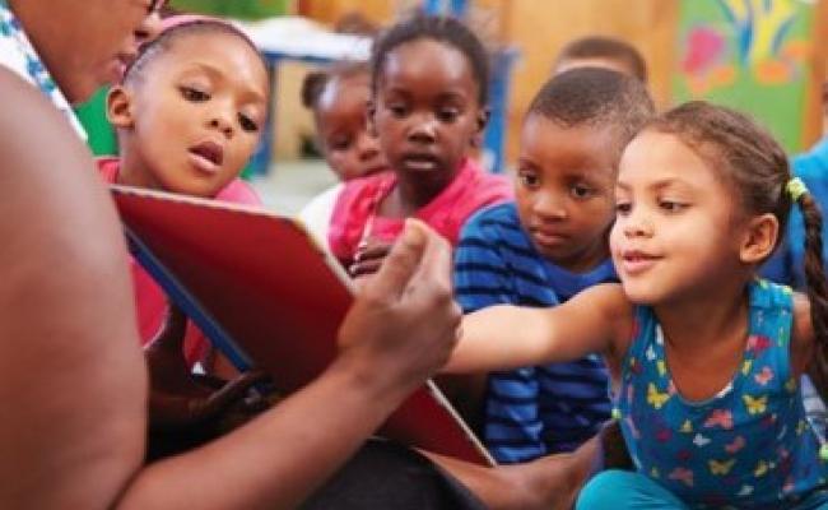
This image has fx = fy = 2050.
When the girl in pink shirt at 187,131 and the red book cover are compared by distance to the camera, the closer is the red book cover.
Relative to the camera, the blue and white striped shirt at 534,389 sits at a depth of 2.46m.
distance from the child in blue shirt at 550,253 to the red book cover at 268,300 is roughly 0.74m
The child in blue shirt at 550,253 has a depth from the camera of 2.44m.
The picture puts the spot at 454,186 at a depth of 2.84m.
Relative to the camera, the spot at 376,313 sits at a depth of 1.61m.
The spot at 42,63 has a depth from the camera of 1.83m.
The spot at 0,389 has a depth from the camera of 1.52m.
